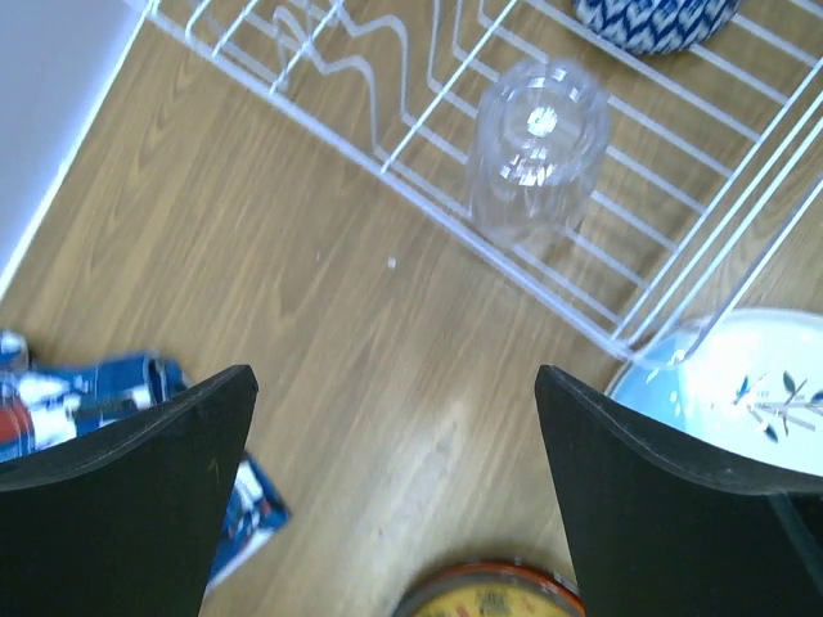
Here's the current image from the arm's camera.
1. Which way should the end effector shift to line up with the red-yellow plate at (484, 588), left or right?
Right.
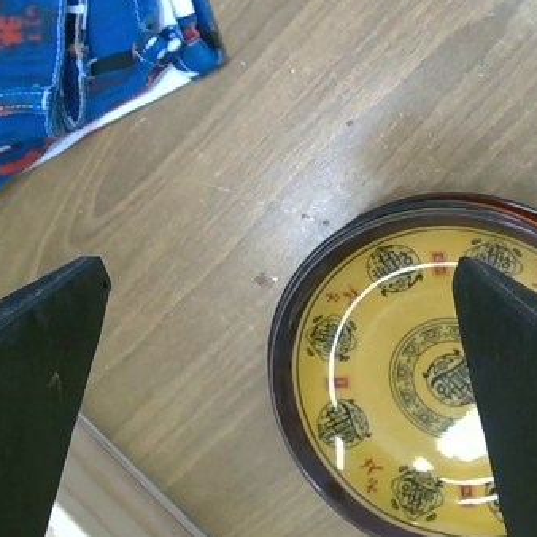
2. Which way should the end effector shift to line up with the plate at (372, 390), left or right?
Right.
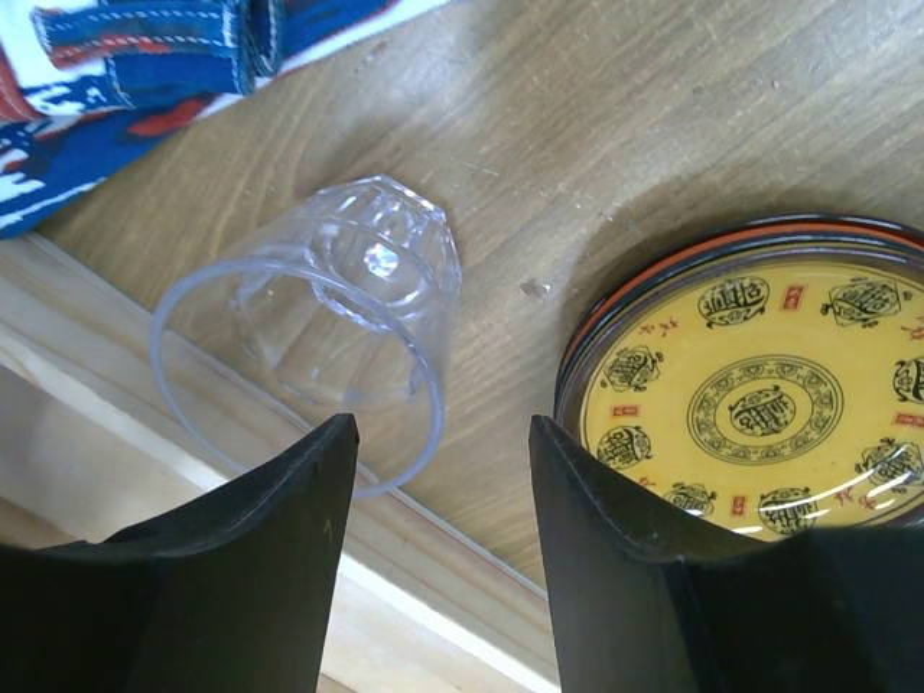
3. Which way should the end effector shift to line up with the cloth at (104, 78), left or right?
Left.
